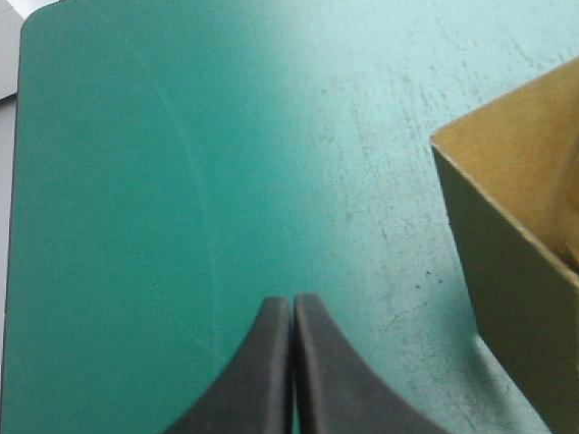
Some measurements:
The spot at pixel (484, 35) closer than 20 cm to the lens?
no
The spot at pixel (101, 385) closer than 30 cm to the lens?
no
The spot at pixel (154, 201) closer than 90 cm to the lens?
yes
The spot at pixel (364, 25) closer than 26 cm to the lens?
no
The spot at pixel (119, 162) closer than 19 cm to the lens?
no
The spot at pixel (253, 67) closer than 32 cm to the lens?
no
